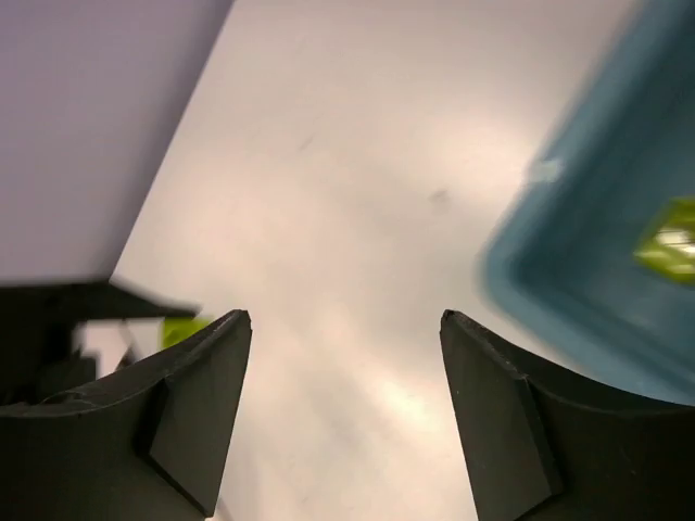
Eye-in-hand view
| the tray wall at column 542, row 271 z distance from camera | 29 centimetres |
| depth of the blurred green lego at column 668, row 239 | 27 centimetres |
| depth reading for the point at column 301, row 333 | 47 centimetres |
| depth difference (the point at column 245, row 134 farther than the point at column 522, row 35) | 21 centimetres |
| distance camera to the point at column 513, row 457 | 8 centimetres |
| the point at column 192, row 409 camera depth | 10 centimetres |
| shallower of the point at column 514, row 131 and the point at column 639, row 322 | The point at column 639, row 322 |
